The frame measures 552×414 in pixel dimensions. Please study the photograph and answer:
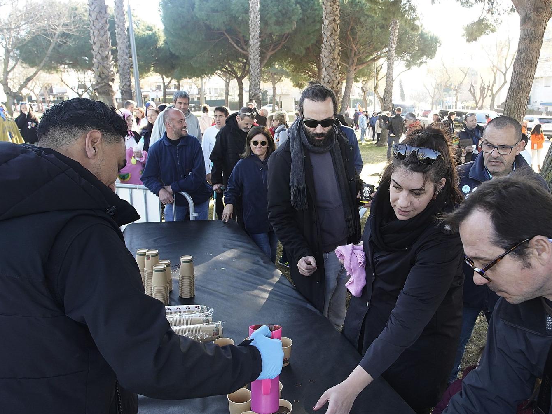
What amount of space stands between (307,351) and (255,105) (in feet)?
35.8

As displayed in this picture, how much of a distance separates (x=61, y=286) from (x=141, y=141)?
22.1ft

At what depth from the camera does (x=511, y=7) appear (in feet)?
31.7

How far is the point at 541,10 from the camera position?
6.59m

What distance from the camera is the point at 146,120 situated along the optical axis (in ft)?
31.5

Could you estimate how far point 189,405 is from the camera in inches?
67.4

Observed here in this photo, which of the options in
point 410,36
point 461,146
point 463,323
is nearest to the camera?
point 463,323

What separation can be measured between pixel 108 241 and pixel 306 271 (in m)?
1.81

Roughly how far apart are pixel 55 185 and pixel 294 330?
1.40 m

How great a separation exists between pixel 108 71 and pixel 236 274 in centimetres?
862

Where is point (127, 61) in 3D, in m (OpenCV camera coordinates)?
(-4.69, -4.62, 14.85)

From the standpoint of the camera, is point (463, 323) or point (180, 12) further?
point (180, 12)

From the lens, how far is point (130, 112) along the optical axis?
946 centimetres

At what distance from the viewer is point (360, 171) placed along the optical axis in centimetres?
382

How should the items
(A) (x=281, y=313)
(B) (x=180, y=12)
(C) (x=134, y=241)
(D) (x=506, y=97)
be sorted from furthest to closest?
1. (B) (x=180, y=12)
2. (D) (x=506, y=97)
3. (C) (x=134, y=241)
4. (A) (x=281, y=313)

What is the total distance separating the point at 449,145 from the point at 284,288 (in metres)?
1.32

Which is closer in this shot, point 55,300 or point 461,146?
point 55,300

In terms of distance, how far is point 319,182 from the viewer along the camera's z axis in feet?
10.2

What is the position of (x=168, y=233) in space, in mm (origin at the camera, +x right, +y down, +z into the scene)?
(-952, 244, 4099)

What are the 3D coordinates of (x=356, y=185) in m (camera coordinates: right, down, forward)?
(0.60, -0.16, 3.27)

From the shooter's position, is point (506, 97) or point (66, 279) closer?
point (66, 279)

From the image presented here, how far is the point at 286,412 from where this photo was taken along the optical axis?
1.48 meters

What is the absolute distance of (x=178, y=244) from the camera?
3.78 metres
